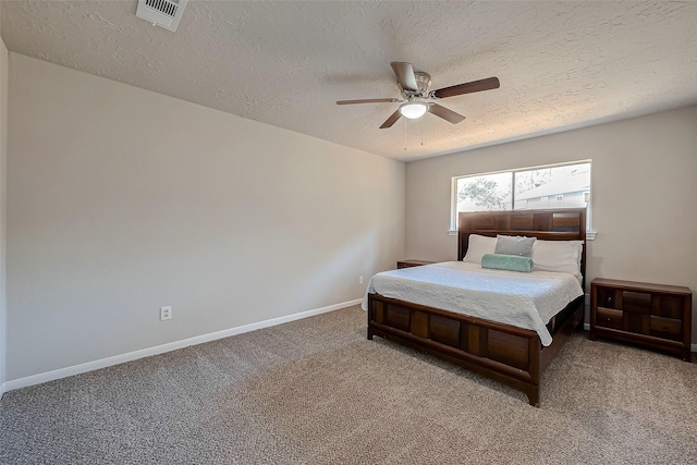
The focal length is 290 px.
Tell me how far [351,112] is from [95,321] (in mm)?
2971

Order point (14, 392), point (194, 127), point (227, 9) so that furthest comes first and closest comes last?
1. point (194, 127)
2. point (14, 392)
3. point (227, 9)

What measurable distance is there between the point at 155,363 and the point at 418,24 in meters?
3.26

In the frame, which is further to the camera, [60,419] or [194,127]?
[194,127]

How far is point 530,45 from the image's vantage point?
6.31 feet

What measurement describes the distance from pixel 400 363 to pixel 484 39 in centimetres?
253

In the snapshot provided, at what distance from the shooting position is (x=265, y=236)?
344cm

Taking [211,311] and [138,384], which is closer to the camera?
[138,384]

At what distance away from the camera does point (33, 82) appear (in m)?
2.13

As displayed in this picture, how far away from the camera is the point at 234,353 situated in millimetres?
2746

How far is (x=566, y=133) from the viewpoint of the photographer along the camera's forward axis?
3607mm

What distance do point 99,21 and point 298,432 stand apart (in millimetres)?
2703

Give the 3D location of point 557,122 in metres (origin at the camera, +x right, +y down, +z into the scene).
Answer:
(2.36, -1.25, 3.30)

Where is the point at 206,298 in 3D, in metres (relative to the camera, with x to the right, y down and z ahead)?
(-1.47, 0.69, 3.01)

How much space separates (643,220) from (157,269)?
16.3 feet

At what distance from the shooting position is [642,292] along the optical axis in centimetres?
283

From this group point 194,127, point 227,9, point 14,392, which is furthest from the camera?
point 194,127

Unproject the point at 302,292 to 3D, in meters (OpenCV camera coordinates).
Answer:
(-0.61, 0.78, 3.81)

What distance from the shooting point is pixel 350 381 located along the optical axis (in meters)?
2.26

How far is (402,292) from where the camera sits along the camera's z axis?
284 cm

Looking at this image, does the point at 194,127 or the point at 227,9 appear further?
the point at 194,127

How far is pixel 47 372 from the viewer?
2.21 meters

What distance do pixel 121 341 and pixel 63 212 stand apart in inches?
45.3
